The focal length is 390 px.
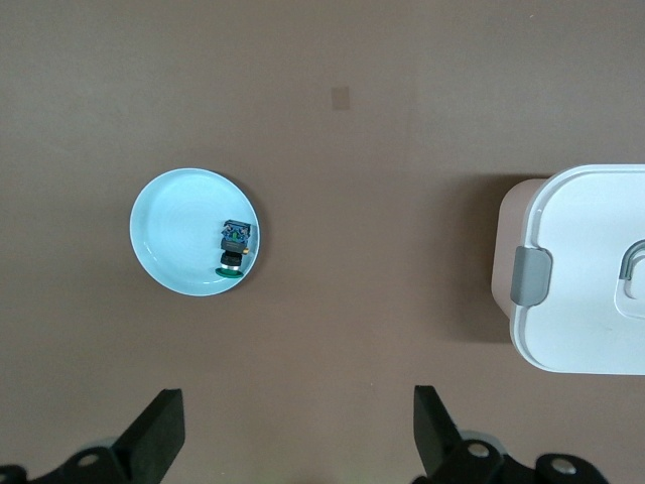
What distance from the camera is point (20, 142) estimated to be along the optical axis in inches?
21.39

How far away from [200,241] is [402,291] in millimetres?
308

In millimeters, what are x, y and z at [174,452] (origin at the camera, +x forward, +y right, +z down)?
(143, -56, 76)

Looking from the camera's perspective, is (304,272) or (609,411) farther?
(609,411)

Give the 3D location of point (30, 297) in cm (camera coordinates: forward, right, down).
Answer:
(59.8, -45.6, 8.0)

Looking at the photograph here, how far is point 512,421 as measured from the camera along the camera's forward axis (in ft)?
2.081

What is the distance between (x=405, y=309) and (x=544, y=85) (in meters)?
0.361

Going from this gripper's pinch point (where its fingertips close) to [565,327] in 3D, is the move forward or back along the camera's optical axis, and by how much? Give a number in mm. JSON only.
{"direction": "forward", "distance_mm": 266}

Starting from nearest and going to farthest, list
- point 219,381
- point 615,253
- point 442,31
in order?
point 615,253, point 442,31, point 219,381

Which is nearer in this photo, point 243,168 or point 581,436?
point 243,168

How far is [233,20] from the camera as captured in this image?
0.501 m

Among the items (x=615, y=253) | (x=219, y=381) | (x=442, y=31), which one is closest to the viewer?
(x=615, y=253)

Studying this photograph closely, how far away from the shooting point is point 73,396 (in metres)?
0.638

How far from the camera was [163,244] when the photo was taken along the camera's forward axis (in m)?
0.570

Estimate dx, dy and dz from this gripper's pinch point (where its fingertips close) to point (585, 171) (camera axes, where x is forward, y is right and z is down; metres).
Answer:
(0.229, 0.274, -0.138)

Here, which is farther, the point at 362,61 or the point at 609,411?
the point at 609,411

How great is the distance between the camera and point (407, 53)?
1.663 ft

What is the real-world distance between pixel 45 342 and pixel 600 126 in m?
0.880

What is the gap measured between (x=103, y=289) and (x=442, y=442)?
0.608 meters

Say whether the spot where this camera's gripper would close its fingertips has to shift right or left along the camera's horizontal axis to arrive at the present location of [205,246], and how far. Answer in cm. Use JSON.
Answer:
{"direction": "left", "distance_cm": 16.6}

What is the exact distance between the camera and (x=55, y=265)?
1.918 ft

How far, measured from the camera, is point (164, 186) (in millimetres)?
546

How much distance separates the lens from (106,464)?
101 mm

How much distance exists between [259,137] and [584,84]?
0.438 metres

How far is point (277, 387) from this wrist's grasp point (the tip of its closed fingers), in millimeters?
496

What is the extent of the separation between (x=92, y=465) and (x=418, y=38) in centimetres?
54.8

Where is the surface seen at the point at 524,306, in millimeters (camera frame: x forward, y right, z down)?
(424, 217, 65)
